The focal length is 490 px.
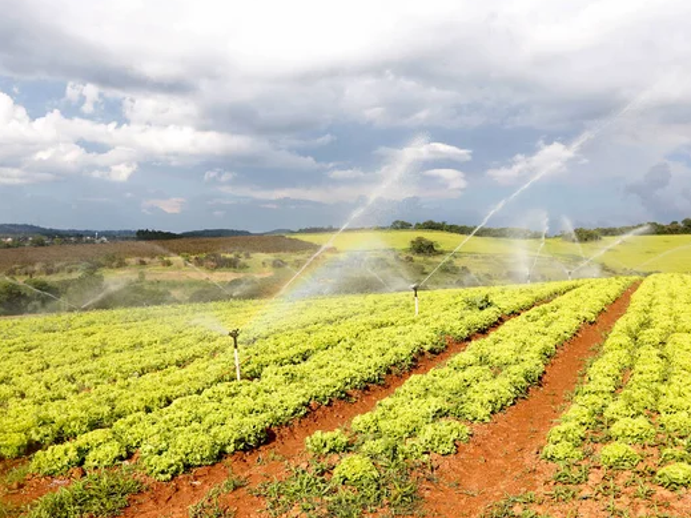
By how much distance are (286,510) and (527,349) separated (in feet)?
42.6

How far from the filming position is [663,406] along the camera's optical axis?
13.4 m

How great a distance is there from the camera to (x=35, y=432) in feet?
42.9

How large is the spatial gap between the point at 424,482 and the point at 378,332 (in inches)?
517

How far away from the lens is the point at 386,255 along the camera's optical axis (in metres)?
74.6

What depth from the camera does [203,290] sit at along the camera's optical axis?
49.8 m

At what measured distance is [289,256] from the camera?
6522 cm

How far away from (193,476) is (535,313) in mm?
21923

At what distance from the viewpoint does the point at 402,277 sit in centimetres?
6704

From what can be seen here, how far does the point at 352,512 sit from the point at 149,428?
20.3ft

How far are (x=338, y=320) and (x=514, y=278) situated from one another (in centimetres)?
5110

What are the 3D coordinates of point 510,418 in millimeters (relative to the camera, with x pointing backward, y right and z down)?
(-14357, 4812, 4661)

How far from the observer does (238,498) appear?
10.2m

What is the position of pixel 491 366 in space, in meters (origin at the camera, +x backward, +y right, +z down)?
(-18.11, 5.39, 3.97)

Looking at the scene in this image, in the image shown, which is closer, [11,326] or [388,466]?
[388,466]

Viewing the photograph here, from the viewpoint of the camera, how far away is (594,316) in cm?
2707

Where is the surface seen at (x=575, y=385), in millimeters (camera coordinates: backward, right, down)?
(-17064, 7977, 4386)

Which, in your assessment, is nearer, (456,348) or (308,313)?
(456,348)

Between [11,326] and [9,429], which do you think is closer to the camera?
[9,429]

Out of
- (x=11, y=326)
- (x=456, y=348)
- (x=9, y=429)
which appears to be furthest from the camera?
(x=11, y=326)

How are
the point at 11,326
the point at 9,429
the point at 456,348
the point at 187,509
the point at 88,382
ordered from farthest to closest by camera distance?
the point at 11,326 > the point at 456,348 > the point at 88,382 > the point at 9,429 > the point at 187,509

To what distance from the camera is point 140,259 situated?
2065 inches

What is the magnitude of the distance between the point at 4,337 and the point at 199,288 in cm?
2343
